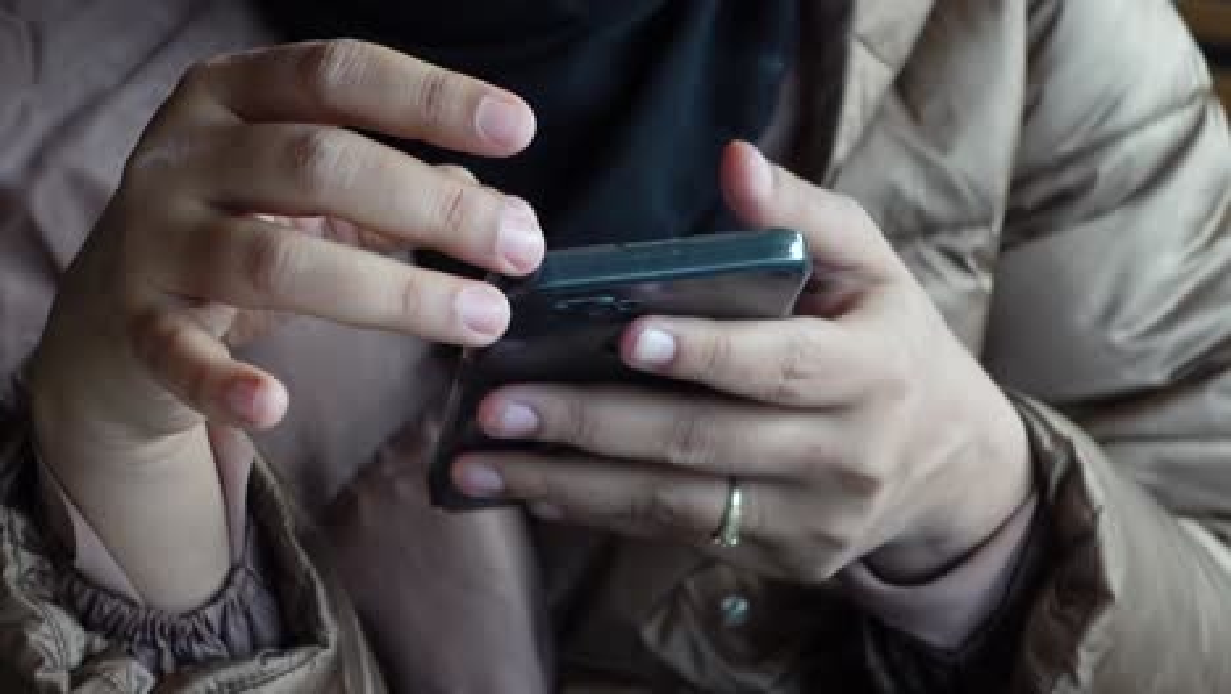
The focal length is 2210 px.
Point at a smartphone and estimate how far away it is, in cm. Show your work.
Pixel: (601, 314)
Opposite edges: (445, 406), (798, 232)
Size in pixels = √((798 − 445)² + (406 − 232)²) = 394 px
True size ≈ 9.8 cm
Distance from the camera = focal length × true size / size in pixels = 2210 × 9.8 / 394 = 55.0 cm
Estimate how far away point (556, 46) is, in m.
0.724
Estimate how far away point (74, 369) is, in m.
0.597
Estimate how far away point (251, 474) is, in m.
0.656
